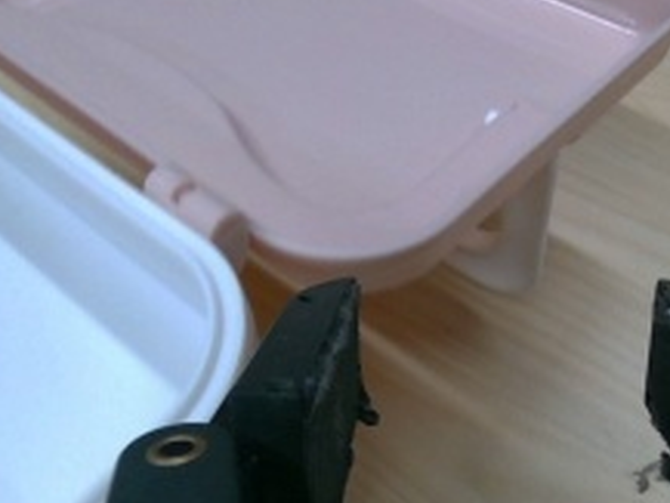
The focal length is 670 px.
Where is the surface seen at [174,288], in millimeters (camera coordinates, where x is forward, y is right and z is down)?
(135, -30, 7)

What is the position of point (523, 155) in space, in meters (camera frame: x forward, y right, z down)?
(0.156, 0.045, -0.023)

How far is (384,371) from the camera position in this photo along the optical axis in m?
0.241

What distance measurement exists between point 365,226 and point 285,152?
0.169 ft

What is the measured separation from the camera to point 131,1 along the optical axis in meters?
0.239

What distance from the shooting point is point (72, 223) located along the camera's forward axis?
0.157m

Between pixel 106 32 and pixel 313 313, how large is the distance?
6.67 inches

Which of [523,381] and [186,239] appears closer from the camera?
[186,239]

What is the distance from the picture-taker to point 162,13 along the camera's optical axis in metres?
0.234

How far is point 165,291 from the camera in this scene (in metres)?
0.139

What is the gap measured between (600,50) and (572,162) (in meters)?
0.087

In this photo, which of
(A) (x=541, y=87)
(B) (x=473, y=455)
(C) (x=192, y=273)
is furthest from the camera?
(B) (x=473, y=455)

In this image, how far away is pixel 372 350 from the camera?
0.810 ft

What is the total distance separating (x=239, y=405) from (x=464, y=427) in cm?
16.6

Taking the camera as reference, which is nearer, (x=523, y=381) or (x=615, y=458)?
(x=615, y=458)

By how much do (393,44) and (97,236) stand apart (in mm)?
111

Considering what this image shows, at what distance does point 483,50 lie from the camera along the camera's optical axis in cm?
20.8

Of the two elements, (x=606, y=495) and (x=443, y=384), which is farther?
(x=443, y=384)

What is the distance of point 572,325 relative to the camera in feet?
0.776

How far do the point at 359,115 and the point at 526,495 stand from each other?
13.0 cm

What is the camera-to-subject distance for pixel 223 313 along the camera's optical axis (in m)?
0.092

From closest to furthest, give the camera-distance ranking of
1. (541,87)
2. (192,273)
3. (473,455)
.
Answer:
(192,273)
(541,87)
(473,455)

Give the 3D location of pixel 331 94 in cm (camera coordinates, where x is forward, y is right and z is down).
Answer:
(20.2, 0.0, -4.6)
